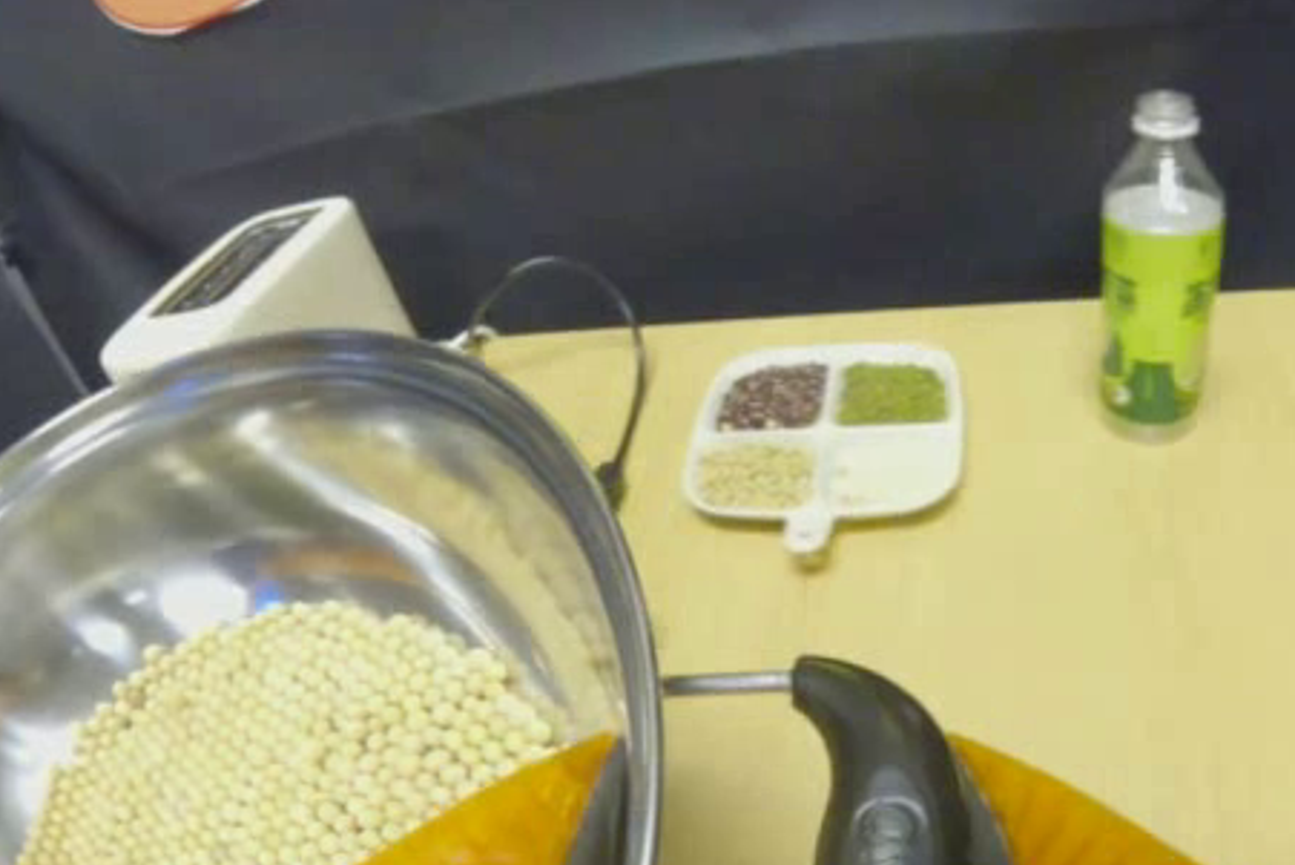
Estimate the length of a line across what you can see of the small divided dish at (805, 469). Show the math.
Real size ≈ 16.0 cm
Edges: (690, 451), (960, 451)
Apparent size = 960 - 690 = 270 px
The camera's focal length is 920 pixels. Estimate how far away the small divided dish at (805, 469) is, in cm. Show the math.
Depth = focal length * real size / apparent size = 920 * 16.0 / 270 = 54.5 cm
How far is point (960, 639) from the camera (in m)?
0.417
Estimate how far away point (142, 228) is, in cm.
78.7
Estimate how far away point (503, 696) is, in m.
0.203
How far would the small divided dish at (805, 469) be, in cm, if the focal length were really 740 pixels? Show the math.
Depth = focal length * real size / apparent size = 740 * 16.0 / 270 = 43.9 cm
